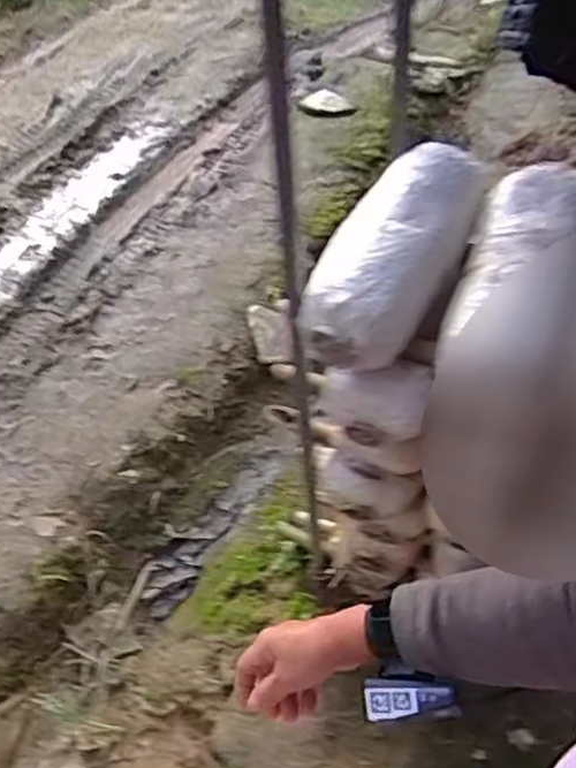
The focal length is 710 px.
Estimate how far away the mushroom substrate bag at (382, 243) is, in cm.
89.4
